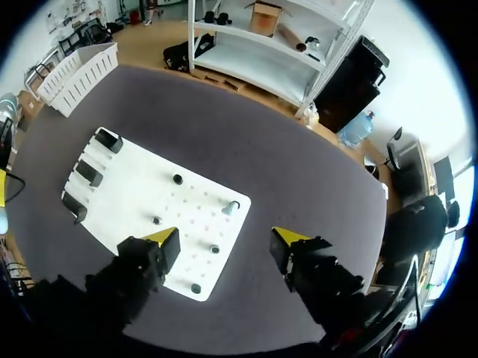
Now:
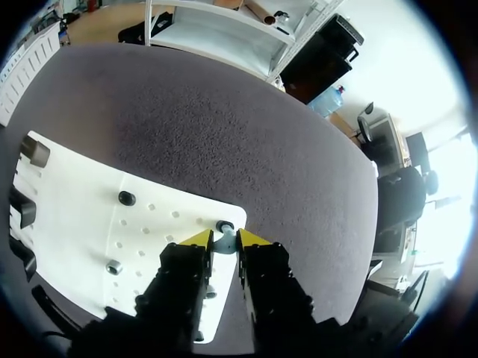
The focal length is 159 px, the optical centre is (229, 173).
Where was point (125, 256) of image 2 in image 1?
[168, 215]
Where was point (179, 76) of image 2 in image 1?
[218, 108]
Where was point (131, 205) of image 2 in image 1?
[179, 184]
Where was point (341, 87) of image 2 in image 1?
[371, 113]
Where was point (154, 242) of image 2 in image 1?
[188, 208]
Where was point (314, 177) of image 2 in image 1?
[312, 188]
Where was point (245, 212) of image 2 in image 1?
[250, 201]
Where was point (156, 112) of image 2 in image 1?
[201, 132]
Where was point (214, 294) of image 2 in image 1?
[217, 251]
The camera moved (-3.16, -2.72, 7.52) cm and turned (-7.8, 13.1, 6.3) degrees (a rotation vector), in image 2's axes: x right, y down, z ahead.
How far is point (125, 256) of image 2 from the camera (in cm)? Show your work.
Match in image 1: (168, 215)
Lens distortion: too large to triangulate
Depth ≈ 9.4 cm
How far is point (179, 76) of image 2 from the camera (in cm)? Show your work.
Match in image 1: (218, 108)
Lens distortion: too large to triangulate
Depth ≈ 15.4 cm
